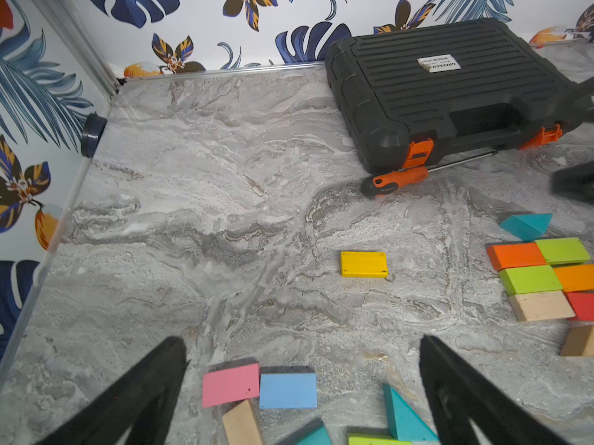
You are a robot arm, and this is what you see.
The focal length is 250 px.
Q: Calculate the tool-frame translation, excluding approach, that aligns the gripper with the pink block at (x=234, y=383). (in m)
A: 0.074 m left, then 0.193 m down
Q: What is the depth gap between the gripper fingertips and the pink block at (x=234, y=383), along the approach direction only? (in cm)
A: About 10.0 cm
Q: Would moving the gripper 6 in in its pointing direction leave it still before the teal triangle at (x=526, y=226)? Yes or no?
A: Yes
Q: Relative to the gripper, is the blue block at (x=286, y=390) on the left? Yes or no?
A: Yes
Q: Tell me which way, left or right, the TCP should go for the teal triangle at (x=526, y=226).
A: Right
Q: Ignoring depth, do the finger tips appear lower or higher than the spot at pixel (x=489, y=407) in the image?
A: Higher
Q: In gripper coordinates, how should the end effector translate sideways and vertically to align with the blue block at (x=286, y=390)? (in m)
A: 0.017 m left, then 0.192 m down
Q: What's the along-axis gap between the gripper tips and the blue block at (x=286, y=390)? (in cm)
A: About 9.3 cm
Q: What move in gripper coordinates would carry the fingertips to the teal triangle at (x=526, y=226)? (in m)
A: 0.304 m right, then 0.082 m down, then 0.229 m forward
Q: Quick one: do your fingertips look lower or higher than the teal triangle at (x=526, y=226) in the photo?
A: Lower
